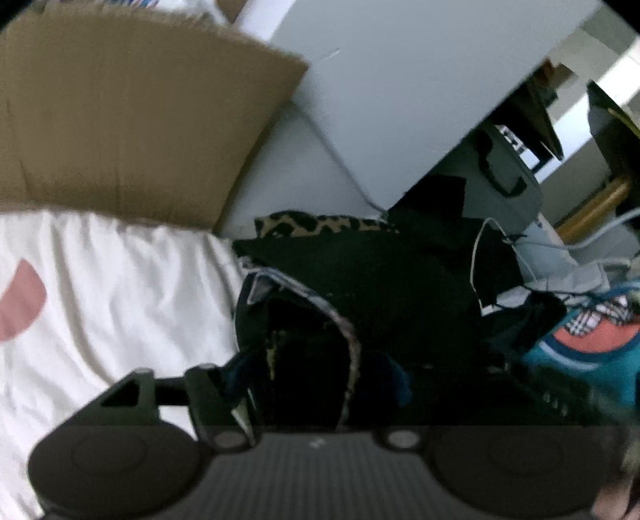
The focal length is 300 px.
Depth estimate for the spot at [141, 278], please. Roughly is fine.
20 centimetres
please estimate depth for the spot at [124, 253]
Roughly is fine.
20 centimetres
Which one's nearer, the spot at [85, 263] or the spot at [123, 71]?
the spot at [123, 71]
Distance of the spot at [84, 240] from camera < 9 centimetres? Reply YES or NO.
NO
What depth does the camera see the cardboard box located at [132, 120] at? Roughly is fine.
17 centimetres
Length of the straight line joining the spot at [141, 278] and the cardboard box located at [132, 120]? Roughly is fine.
13 centimetres
